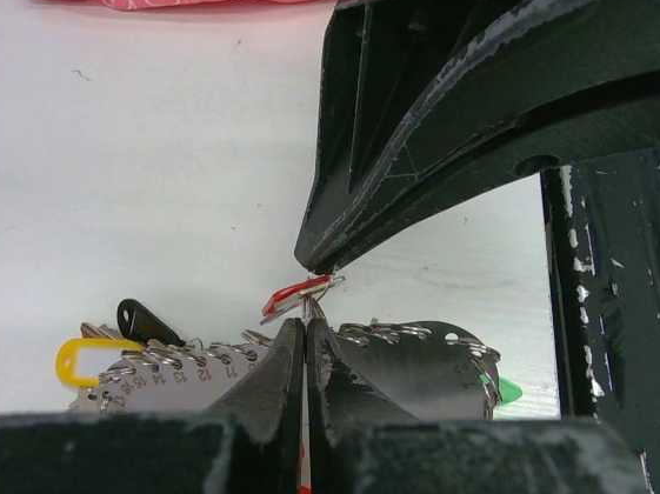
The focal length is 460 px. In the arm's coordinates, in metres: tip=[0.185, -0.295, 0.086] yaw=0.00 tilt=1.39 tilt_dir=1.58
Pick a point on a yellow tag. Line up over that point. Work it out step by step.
Yellow tag: pixel (82, 361)
Going straight down, the gripper lands at: (315, 386)
Gap right in the picture ≈ -0.108 m
Gap up in the picture ≈ 0.011 m
Picture right, in the arm's axes = (cos(yaw), sin(yaw)) = (cos(0.00), sin(0.00)) = (1.000, 0.000)
Picture up, in the arm's axes = (-sin(yaw), cos(yaw)) = (0.000, 1.000)
Move = gap right * picture right + gap up * picture up = -0.108 * (1.000, 0.000) + 0.011 * (0.000, 1.000) = (-0.108, 0.011) m
New position = tip + move = (0.185, -0.295) + (-0.108, 0.011) = (0.077, -0.284) m
Length of the move = sqrt((-0.108)^2 + 0.011^2) = 0.109 m
Lined up already (within 0.02 m)? 0.109 >= 0.02, so no
